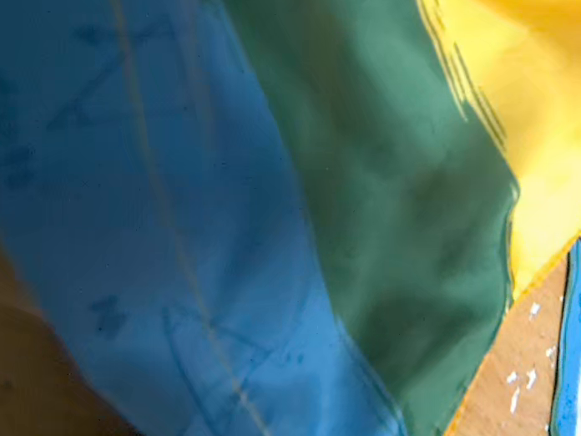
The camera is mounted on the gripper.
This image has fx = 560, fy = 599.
Depth order question: does point <398, 86> come after point <525, 149> going away from the camera? Yes or no?
no
Between point <507, 332> and point <300, 354>, which is nearer the lens?
point <300, 354>
